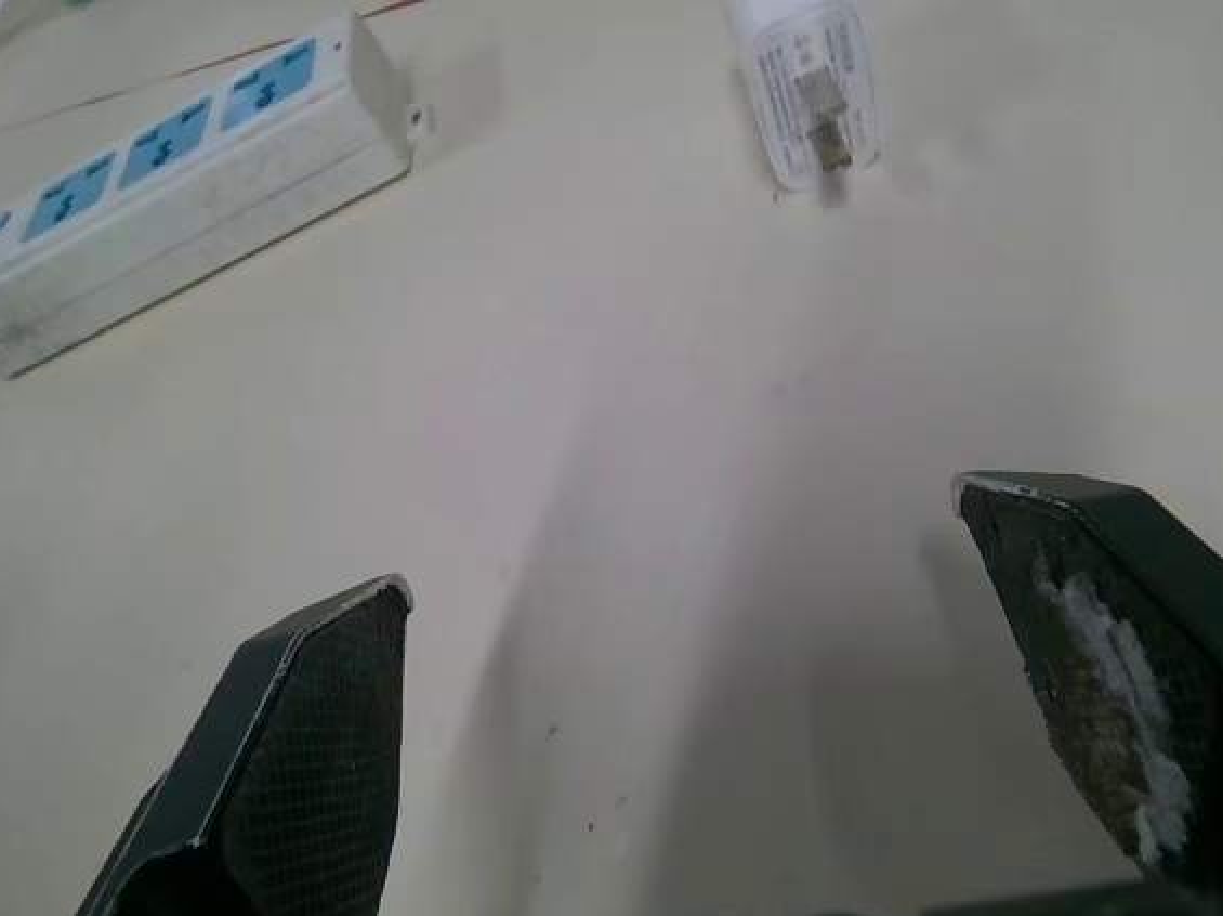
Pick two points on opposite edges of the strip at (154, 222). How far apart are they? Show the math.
Actual size ≈ 4.8 cm
Endpoints: (115, 147), (188, 285)
Apparent size = √((188 − 115)² + (285 − 147)²) = 156 px
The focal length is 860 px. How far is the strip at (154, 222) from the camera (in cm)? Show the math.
Distance = focal length × actual size ÷ apparent size = 860 × 4.8 ÷ 156 = 26.5 cm
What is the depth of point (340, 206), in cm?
25.1
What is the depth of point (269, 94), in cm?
24.1
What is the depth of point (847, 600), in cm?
12.7
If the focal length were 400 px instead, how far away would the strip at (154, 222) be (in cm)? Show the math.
Distance = focal length × actual size ÷ apparent size = 400 × 4.8 ÷ 156 = 12.3 cm
